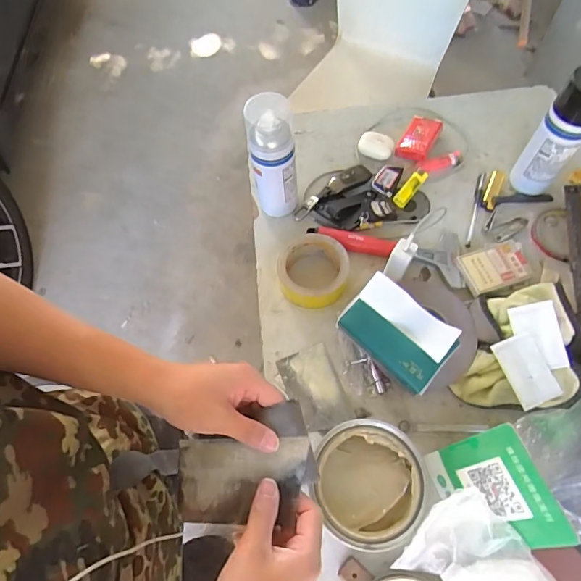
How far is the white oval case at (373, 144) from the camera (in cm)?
76.8
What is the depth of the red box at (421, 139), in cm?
76.7
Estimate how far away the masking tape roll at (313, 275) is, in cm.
65.3
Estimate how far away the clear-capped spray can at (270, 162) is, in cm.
65.0
